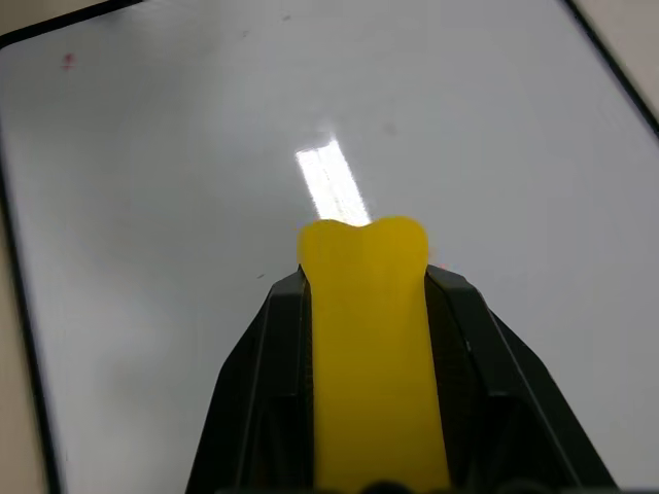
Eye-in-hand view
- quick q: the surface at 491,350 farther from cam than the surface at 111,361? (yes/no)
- No.
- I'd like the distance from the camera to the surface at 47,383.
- 11.6cm.
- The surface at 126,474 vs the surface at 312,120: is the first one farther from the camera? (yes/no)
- No.
